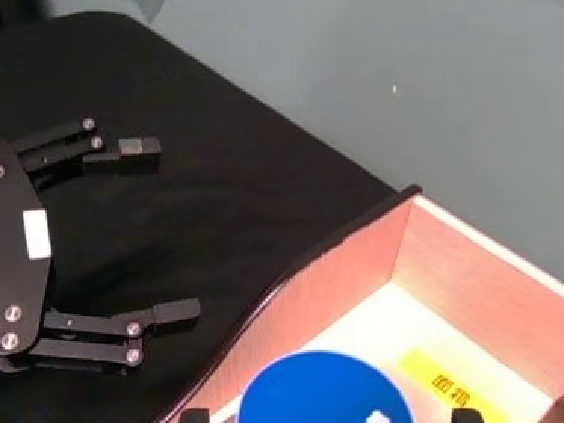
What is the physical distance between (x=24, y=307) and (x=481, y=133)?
324mm

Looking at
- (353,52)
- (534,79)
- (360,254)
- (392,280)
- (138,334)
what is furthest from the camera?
(353,52)

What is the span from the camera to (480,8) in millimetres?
382

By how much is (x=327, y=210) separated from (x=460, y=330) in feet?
0.688

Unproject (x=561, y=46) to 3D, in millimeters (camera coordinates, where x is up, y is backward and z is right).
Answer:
(99, -351, 167)

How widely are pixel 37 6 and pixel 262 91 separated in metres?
0.498

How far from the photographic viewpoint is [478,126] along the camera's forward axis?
1.373 feet

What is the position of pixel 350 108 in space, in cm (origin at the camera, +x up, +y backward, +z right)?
(8.8, -50.8, 5.8)

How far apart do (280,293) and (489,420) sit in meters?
0.104

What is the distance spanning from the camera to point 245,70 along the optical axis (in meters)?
0.595

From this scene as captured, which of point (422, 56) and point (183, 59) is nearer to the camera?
point (422, 56)

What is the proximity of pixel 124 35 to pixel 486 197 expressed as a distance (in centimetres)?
43.7

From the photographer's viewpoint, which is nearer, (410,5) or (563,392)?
(563,392)

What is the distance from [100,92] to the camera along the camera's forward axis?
1.884 feet

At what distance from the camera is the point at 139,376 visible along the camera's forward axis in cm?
34.0

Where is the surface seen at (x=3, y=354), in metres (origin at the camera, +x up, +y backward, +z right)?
(-0.049, -0.205, -0.095)

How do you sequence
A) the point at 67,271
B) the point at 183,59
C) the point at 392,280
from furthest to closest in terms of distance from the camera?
the point at 183,59 > the point at 67,271 > the point at 392,280

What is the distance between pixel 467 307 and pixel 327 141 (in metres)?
0.307

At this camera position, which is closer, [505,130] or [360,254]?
[360,254]

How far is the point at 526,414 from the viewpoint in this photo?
0.796 ft

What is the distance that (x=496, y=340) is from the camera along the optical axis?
0.846 feet

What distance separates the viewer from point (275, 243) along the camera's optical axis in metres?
0.436

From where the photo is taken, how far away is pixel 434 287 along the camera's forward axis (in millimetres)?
274
